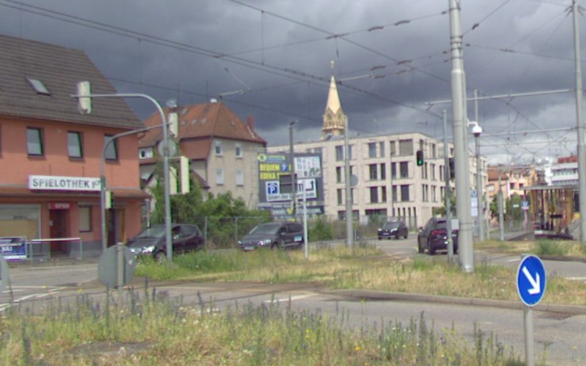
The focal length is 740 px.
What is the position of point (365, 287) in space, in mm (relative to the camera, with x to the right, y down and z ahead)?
(1575, 2135, 15520)

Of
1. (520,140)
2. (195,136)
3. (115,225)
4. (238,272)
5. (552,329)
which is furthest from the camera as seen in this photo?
(195,136)

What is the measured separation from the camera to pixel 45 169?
37040 mm

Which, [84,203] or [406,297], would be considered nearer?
[406,297]

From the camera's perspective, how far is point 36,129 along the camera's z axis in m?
36.8

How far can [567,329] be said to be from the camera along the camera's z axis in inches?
377

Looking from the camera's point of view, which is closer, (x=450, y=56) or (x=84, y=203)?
(x=450, y=56)

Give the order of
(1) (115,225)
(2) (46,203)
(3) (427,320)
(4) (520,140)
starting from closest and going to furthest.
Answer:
(3) (427,320) < (4) (520,140) < (2) (46,203) < (1) (115,225)

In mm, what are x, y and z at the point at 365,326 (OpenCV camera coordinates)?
(1055, 1982, 10494)

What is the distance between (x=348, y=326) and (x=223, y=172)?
7151cm

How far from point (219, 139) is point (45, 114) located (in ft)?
143

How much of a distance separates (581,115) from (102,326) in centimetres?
2498

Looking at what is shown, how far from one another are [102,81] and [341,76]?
26844mm

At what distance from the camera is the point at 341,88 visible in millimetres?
19204

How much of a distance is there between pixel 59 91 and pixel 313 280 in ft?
78.8

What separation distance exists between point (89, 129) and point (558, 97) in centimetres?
2269

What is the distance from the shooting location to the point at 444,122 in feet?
63.8

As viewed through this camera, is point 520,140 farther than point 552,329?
Yes

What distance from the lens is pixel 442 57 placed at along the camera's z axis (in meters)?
17.5

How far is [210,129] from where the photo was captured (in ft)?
268

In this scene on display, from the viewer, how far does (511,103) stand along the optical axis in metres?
31.0

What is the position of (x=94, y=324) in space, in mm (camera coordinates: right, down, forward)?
(-2308, 1648, 9297)

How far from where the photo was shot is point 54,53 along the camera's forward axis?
4272 cm
